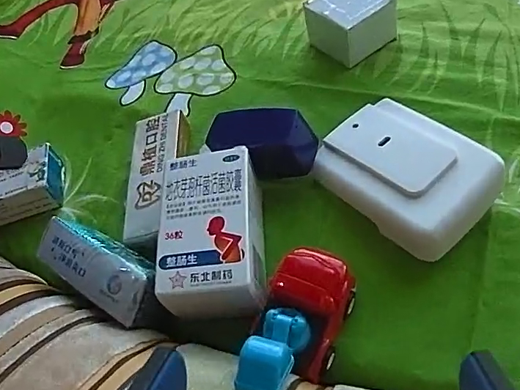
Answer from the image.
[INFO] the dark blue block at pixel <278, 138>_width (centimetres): 3.5
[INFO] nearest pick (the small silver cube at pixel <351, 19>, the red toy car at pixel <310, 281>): red toy car
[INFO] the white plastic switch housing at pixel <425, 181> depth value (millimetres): 194
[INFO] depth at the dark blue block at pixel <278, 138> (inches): 8.0
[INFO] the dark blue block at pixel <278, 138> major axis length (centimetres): 5.6
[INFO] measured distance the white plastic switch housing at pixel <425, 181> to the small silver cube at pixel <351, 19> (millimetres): 113
